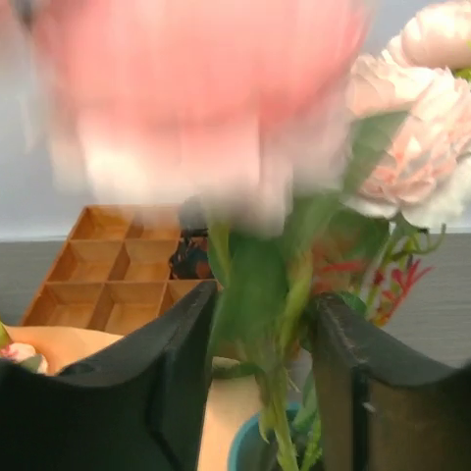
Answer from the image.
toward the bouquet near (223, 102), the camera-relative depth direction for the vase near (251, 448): closer
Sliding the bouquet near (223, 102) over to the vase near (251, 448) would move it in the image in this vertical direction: down.
